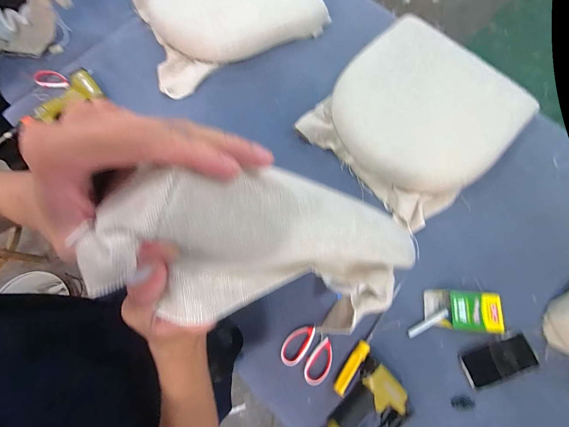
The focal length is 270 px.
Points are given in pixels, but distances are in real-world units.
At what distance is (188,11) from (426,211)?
0.903 metres

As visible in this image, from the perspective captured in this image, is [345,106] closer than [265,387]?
No

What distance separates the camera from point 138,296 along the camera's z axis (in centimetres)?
15.1

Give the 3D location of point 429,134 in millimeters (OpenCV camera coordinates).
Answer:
(337, -183, 639)

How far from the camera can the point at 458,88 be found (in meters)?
0.673

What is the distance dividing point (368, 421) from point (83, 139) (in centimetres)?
69.1

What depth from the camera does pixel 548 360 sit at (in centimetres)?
59.7

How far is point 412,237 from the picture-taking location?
688 millimetres

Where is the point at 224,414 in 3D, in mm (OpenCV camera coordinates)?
(-104, 346, 450)

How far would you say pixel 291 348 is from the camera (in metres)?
0.586

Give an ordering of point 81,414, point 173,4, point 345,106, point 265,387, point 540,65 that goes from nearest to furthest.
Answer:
point 81,414 < point 265,387 < point 345,106 < point 173,4 < point 540,65

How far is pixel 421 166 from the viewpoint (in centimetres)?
64.4

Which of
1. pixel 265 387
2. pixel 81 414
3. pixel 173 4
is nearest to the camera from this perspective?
pixel 81 414

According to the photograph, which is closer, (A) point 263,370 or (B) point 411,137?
(A) point 263,370

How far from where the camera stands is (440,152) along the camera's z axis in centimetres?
62.7

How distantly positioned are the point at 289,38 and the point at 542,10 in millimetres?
2068

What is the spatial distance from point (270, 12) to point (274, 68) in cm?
16.1

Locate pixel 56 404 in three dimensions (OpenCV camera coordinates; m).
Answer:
(-0.205, 0.172, 0.229)

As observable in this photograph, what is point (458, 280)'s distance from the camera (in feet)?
2.105

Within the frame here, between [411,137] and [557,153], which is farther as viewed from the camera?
[557,153]

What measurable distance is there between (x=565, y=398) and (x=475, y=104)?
66.6cm

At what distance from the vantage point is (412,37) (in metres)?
0.730

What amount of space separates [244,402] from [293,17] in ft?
5.000
